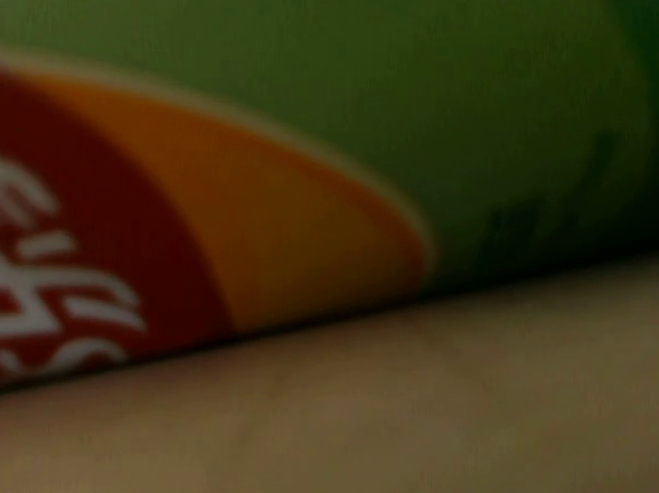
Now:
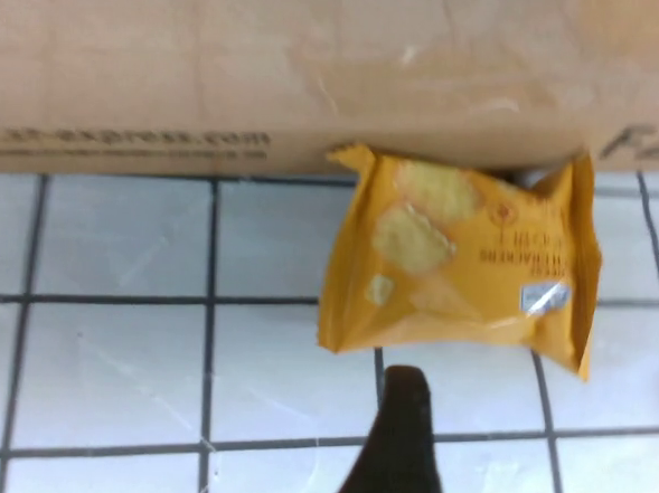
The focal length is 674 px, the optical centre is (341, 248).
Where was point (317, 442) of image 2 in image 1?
out of view
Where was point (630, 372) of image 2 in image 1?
out of view
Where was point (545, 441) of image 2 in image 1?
out of view
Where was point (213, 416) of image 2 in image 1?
out of view
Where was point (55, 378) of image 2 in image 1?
out of view
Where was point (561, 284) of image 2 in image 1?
out of view
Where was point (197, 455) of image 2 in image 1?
out of view
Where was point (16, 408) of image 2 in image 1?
out of view
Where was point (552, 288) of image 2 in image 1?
out of view
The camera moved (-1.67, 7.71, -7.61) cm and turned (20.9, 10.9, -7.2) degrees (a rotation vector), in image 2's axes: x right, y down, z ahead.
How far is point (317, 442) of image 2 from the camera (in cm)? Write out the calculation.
Same point in image 1: out of view, so can't triangulate
Depth by eye: about 18.8 cm
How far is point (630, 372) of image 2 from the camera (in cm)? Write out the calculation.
Same point in image 1: out of view, so can't triangulate
Depth by eye: about 21.0 cm
